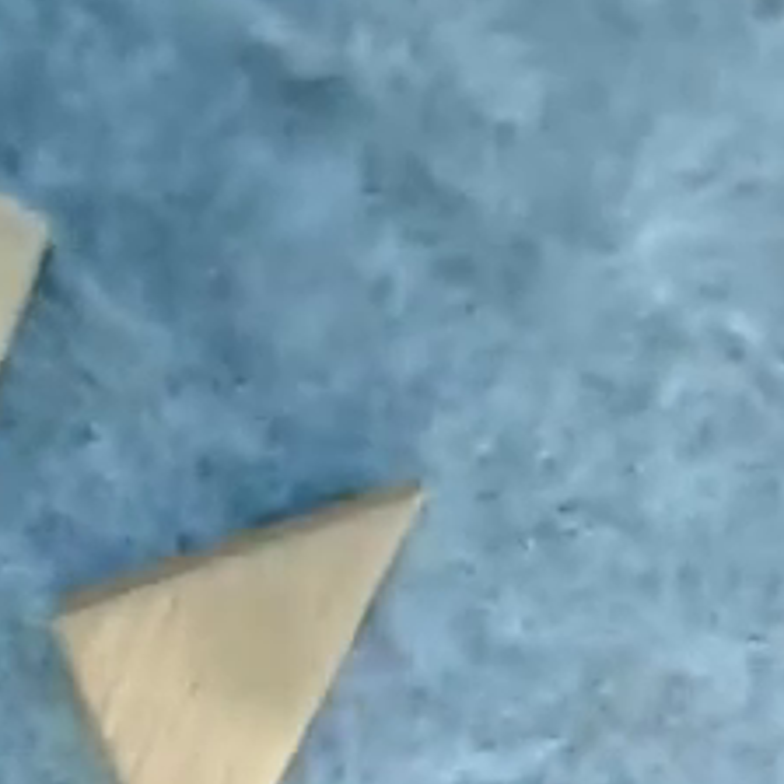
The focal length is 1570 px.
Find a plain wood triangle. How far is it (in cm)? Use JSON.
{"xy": [229, 666], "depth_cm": 13.9}
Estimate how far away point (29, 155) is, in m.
0.131
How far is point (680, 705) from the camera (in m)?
0.146
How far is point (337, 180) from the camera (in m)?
0.131
